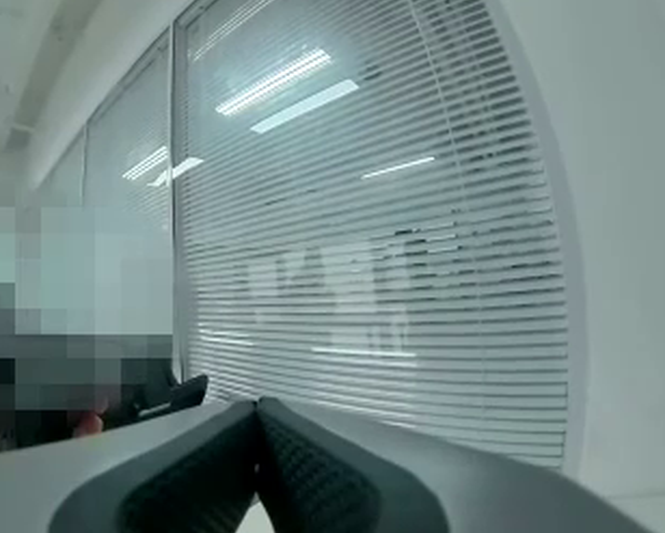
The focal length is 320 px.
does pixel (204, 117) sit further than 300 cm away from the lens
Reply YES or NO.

NO

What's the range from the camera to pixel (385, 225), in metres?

0.725 m

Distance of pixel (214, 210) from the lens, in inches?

39.5 in

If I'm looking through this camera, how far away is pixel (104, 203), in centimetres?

147.6 cm

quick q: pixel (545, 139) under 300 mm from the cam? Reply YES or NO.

NO

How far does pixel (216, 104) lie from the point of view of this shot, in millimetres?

1005 mm

